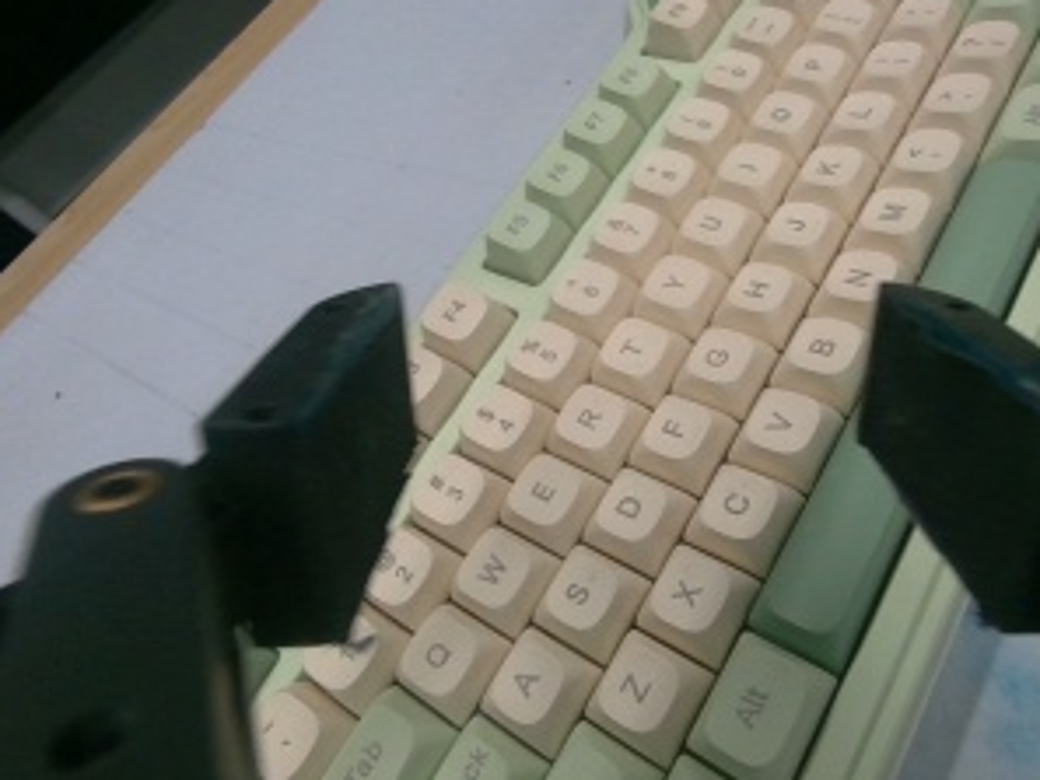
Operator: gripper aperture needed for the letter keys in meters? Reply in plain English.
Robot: Best guess: 0.016 meters.
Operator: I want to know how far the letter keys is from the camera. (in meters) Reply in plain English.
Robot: Its depth is about 0.159 meters.
